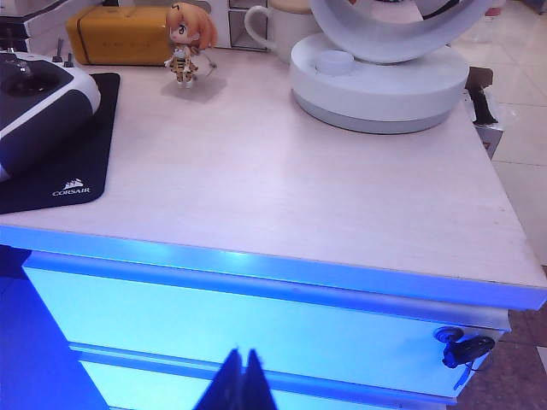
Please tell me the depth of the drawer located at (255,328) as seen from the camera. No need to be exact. The drawer located at (255,328) sits about 36 centimeters away.
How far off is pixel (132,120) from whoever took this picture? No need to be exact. 44 centimeters from the camera.
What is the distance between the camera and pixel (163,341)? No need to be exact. Close to 40 centimeters.
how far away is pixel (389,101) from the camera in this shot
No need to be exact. That's 39 centimeters.
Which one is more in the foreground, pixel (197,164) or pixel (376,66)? The nearer one is pixel (197,164).
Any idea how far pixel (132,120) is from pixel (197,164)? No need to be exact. About 12 centimeters apart.
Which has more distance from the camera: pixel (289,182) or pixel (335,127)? Pixel (335,127) is further.
